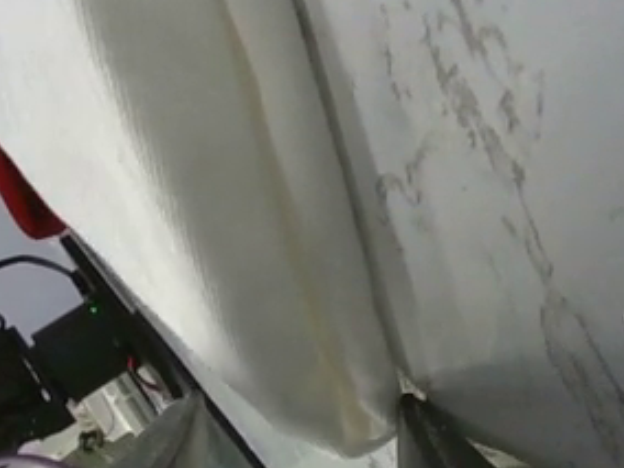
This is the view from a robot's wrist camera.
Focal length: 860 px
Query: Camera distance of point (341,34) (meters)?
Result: Somewhere near 0.096 m.
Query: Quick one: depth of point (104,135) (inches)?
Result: The camera is 4.4 in from point (104,135).
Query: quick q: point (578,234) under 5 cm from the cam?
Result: no
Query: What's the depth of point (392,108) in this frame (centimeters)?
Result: It's roughly 9.5 cm from the lens.
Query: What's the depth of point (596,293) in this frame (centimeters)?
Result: The camera is 7.9 cm from point (596,293).
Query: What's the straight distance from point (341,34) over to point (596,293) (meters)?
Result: Just about 0.039 m.
